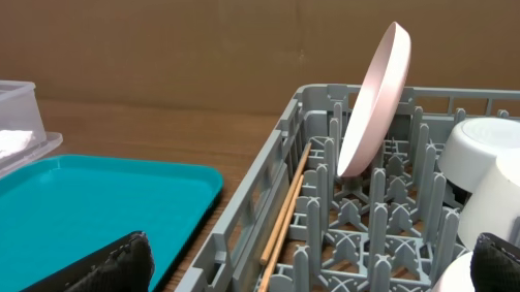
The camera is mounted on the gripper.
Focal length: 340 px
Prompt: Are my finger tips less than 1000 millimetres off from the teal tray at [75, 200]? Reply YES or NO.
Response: YES.

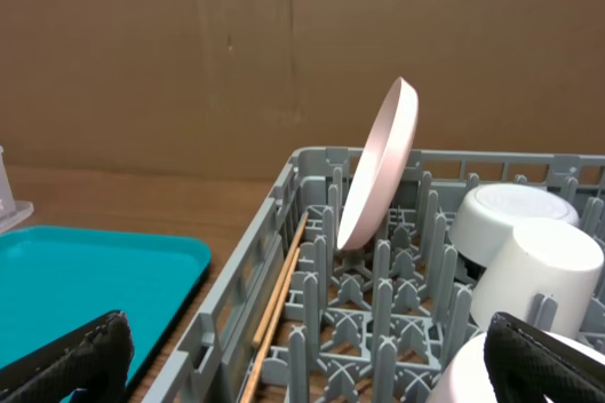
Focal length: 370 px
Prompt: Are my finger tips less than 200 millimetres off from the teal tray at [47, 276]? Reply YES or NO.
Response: NO.

